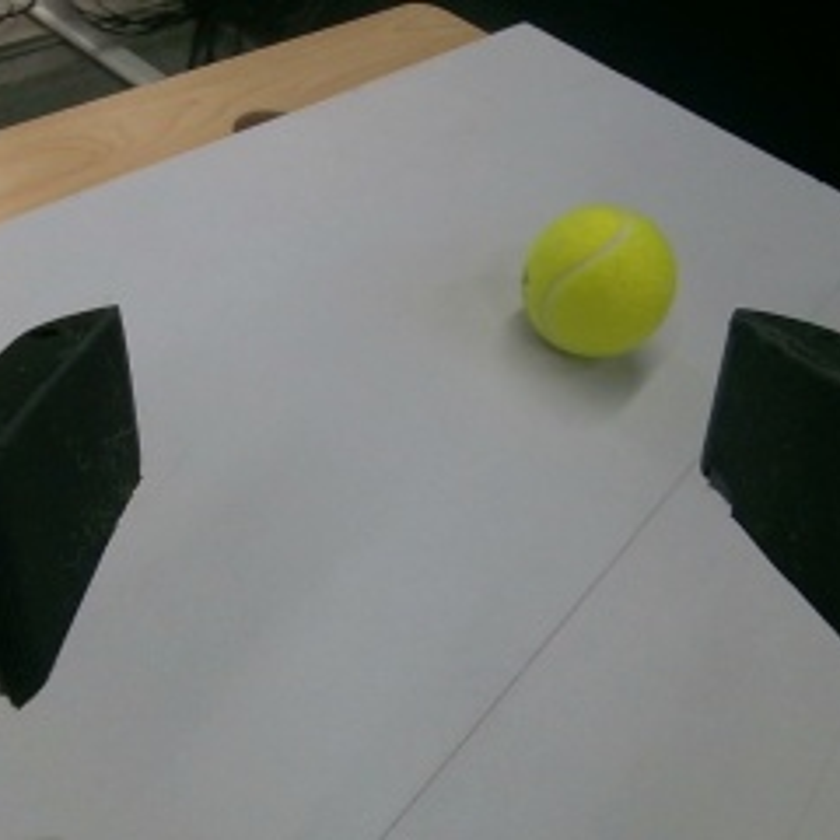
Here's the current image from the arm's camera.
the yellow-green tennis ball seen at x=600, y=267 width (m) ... 0.06
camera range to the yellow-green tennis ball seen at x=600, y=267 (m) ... 0.31
